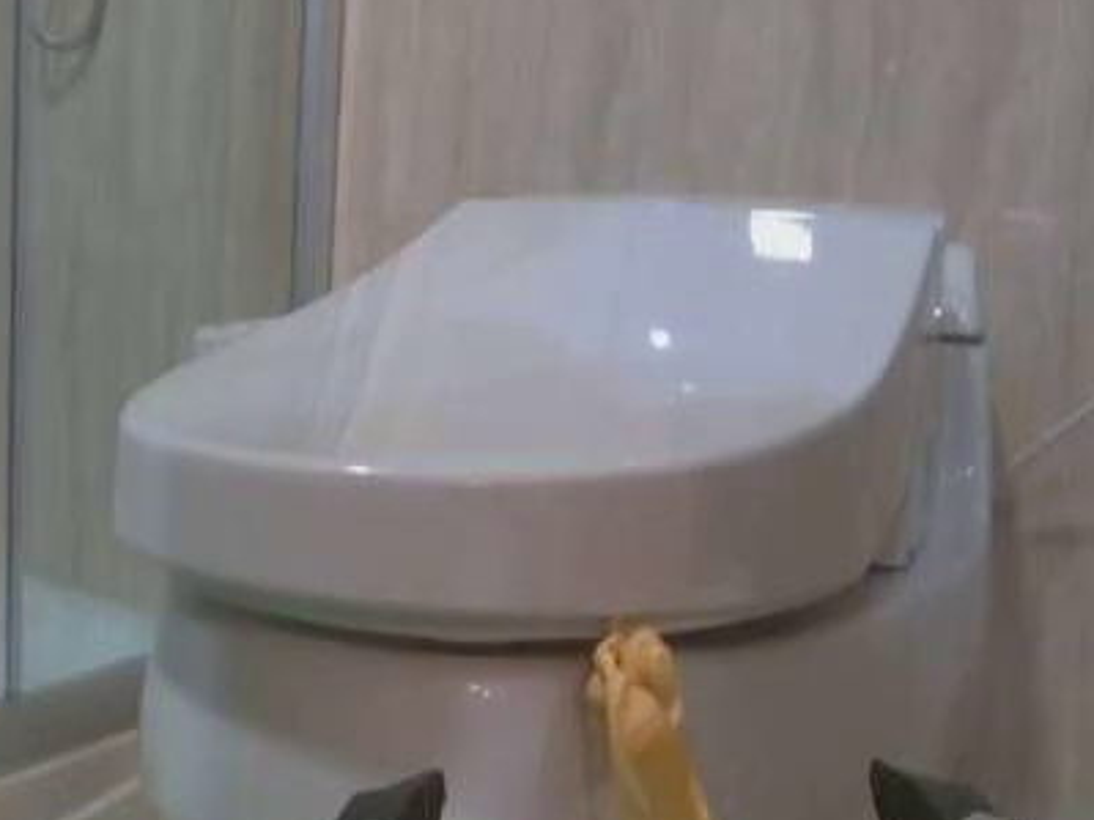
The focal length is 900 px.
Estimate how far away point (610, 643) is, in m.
0.316
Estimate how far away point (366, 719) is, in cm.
31.4
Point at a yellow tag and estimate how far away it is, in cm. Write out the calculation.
Pixel: (648, 744)
Endpoints: (605, 765), (685, 747)
Size in the image = sqrt((685 - 605)^2 + (765 - 747)^2) = 82 px
Real size ≈ 2.9 cm
Depth = focal length * real size / size in the image = 900 * 2.9 / 82 = 31.8 cm
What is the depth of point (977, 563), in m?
0.693
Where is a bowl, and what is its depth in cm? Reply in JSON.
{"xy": [514, 744], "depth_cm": 31.5}
